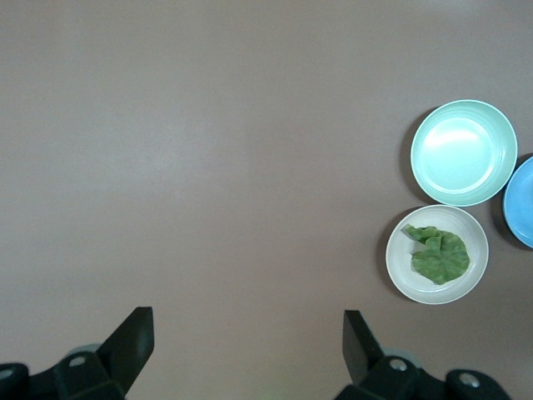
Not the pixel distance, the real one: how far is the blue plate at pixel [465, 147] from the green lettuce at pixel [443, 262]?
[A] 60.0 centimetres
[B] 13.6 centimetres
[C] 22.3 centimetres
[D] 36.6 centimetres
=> [C] 22.3 centimetres
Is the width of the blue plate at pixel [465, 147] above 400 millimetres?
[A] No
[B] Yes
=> [A] No
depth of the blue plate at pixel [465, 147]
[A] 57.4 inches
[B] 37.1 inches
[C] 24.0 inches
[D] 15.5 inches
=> [C] 24.0 inches
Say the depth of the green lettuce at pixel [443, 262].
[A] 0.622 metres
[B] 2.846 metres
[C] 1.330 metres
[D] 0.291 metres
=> [A] 0.622 metres
